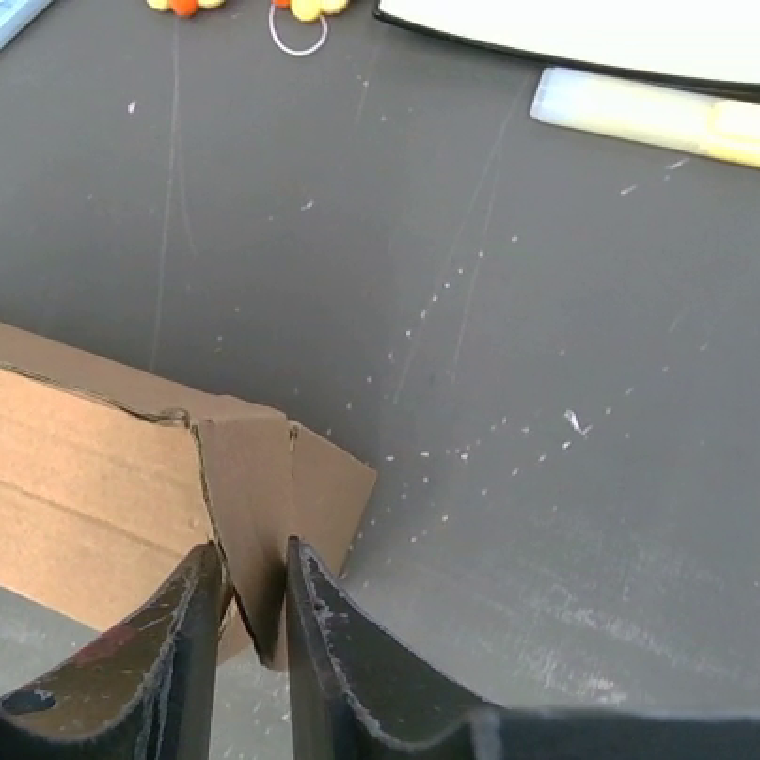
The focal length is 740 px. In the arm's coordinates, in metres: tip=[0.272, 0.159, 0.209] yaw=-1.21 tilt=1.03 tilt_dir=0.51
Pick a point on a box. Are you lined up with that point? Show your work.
Box: pixel (51, 469)
Where the gripper would land if it went straight down: (252, 557)
Gap right in the picture ≈ -0.051 m
Gap up in the picture ≈ 0.020 m
Picture right, in the arm's axes = (cos(yaw), sin(yaw)) = (cos(-1.21), sin(-1.21)) = (0.353, -0.936)
Picture up, in the arm's axes = (-sin(yaw), cos(yaw)) = (0.936, 0.353)
Move = gap right × picture right + gap up × picture up = -0.051 × (0.353, -0.936) + 0.020 × (0.936, 0.353) = (0.001, 0.055) m
Target = tip + move = (0.272, 0.159) + (0.001, 0.055) = (0.273, 0.214) m
Distance to move = √(0.001² + 0.055²) = 0.055 m
Lined up (within 0.02 m)? 0.055 ≥ 0.02, so no
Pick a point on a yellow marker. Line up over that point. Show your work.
Yellow marker: pixel (757, 136)
Where the gripper would land if it went straight down: (252, 557)
Gap right in the picture ≈ 0.169 m
Gap up in the picture ≈ 0.173 m
Picture right, in the arm's axes = (cos(yaw), sin(yaw)) = (cos(-1.21), sin(-1.21)) = (0.353, -0.936)
Picture up, in the arm's axes = (-sin(yaw), cos(yaw)) = (0.936, 0.353)
Move = gap right × picture right + gap up × picture up = 0.169 × (0.353, -0.936) + 0.173 × (0.936, 0.353) = (0.222, -0.097) m
Target = tip + move = (0.272, 0.159) + (0.222, -0.097) = (0.494, 0.062) m
Distance to move = √(0.222² + (-0.097)²) = 0.242 m
Lined up before moving (within 0.02 m)? 0.242 ≥ 0.02, so no
